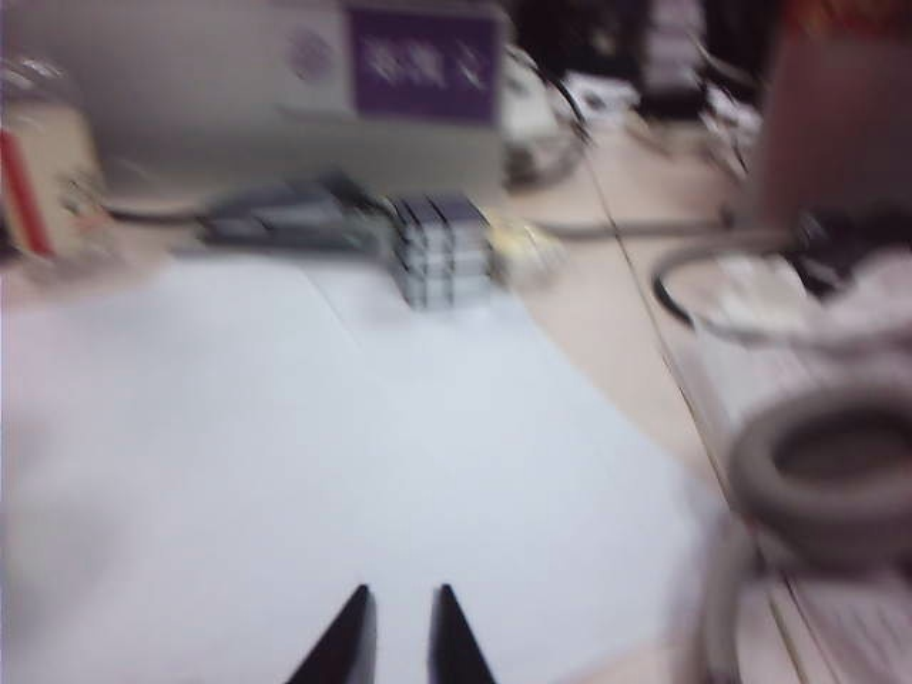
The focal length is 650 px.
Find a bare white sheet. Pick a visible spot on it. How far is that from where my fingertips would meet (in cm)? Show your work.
Where the fingertips would meet: at (403, 592), depth ≈ 9.6 cm
Bare white sheet: at (285, 470), depth ≈ 31.2 cm
Ahead = object depth - fingertip depth = 31.2 - 9.6 = 21.6 cm
Right of the fingertips ≈ -7.7 cm
Down from the fingertips ≈ 2.6 cm
Total distance = √(ahead² + right² + down²) = √(21.6² + (-7.7)² + 2.6²) = 23.1 cm
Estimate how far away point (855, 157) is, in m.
0.552
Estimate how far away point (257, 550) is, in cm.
27.2
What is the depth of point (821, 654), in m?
0.244
